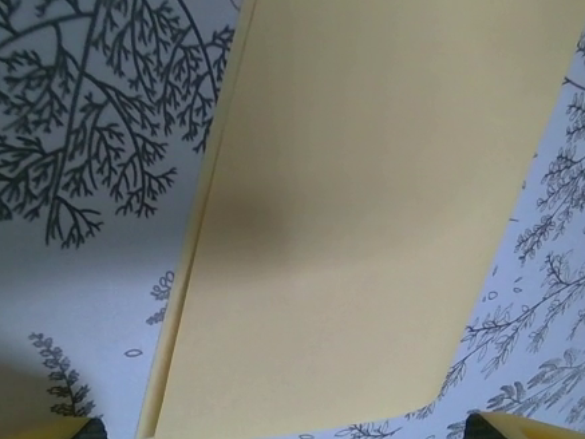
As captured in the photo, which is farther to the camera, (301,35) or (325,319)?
(325,319)

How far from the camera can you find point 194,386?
105mm

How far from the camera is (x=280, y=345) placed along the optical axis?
0.12 m

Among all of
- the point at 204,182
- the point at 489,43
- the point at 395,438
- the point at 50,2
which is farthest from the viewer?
the point at 395,438

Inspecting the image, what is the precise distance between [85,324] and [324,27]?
0.214ft

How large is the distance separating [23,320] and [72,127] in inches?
1.23

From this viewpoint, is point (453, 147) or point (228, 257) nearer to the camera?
point (228, 257)

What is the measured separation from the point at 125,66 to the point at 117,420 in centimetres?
6.5

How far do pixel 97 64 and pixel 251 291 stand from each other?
52mm

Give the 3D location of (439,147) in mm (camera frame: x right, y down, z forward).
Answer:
(33, -16, 120)

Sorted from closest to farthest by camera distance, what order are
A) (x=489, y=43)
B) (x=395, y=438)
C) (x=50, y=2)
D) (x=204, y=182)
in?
(x=50, y=2) → (x=204, y=182) → (x=489, y=43) → (x=395, y=438)

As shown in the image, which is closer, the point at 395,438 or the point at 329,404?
the point at 329,404

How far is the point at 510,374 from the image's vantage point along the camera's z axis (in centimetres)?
19.5

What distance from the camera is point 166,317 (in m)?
0.10

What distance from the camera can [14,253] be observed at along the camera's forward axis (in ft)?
0.25

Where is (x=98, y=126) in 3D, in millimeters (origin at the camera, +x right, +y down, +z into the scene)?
(-28, -14, 76)

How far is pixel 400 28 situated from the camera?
10.3 centimetres

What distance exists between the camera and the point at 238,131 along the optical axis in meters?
0.09

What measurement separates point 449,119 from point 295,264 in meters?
0.05

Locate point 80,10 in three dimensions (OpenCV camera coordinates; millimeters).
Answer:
(-28, -28, 69)

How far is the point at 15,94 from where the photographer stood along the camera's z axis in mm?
68

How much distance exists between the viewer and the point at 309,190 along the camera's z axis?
0.341 feet

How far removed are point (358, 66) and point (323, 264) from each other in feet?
0.13
